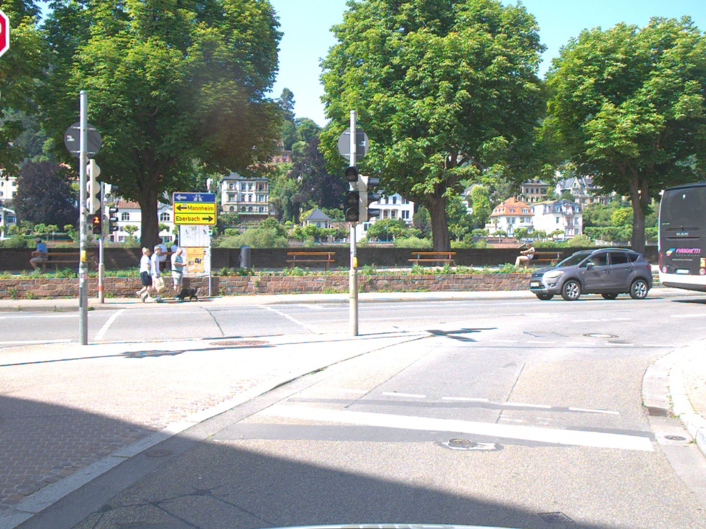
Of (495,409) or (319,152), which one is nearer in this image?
(495,409)

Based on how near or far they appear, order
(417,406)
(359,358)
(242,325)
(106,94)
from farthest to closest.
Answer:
(106,94), (242,325), (359,358), (417,406)

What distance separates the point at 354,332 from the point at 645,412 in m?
6.66

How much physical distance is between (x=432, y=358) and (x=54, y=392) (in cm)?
553

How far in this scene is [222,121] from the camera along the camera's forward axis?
31440 mm

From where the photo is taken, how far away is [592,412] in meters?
7.51

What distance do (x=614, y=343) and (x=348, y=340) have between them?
4978 mm

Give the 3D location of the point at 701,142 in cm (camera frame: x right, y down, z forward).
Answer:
(1842, -617, 3747)

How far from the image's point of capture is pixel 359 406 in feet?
25.1

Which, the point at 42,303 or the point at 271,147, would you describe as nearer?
the point at 42,303

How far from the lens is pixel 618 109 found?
1432 inches

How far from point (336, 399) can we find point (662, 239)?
1713cm

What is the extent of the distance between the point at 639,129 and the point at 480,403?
103 ft

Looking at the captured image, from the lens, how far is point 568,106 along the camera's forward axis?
122 ft

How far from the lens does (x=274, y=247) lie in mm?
36247

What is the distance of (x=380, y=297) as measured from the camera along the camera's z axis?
2481 centimetres

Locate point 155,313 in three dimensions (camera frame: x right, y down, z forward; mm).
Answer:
(-5437, 1282, 19623)

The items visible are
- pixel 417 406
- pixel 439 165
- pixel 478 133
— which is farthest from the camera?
pixel 478 133

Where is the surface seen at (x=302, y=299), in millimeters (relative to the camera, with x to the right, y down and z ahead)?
(-1706, 1141, 23955)

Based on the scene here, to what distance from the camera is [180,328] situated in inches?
611

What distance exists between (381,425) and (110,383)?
344 cm

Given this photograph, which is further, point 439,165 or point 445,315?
point 439,165

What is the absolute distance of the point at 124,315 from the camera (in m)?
18.3
